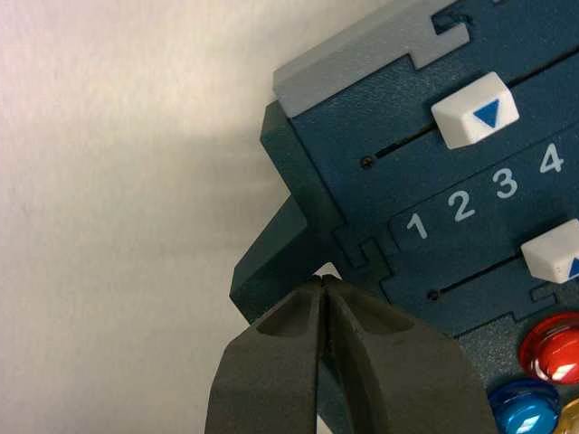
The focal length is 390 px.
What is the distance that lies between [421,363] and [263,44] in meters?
0.151

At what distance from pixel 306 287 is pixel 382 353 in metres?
0.043

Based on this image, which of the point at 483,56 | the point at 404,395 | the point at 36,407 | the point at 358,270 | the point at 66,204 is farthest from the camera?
the point at 36,407

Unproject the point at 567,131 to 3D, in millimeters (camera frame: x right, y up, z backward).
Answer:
(87, 27, -120)

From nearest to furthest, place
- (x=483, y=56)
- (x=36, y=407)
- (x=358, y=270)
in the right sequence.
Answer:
(x=483, y=56) < (x=358, y=270) < (x=36, y=407)

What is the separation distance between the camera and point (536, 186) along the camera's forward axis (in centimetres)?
12.5

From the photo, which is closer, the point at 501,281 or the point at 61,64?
the point at 501,281

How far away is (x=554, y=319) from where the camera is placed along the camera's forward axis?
0.141 meters

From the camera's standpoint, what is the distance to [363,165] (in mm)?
123

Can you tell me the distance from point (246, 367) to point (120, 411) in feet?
0.790

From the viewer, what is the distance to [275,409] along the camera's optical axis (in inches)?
2.70

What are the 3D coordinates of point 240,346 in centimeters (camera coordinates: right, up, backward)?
(-1.0, -2.7, -8.2)

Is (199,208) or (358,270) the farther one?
(199,208)

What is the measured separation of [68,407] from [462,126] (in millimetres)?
292

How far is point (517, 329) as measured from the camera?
0.143 m

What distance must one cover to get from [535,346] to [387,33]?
0.123m

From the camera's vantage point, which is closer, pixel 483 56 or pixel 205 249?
pixel 483 56

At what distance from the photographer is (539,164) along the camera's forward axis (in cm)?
12.3

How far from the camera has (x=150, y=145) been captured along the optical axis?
0.646 feet

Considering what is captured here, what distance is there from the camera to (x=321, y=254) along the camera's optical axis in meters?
0.130

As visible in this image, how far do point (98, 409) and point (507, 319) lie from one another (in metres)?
0.258

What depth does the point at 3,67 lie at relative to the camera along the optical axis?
0.586ft

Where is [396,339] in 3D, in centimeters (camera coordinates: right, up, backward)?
(2.3, -2.6, -8.3)
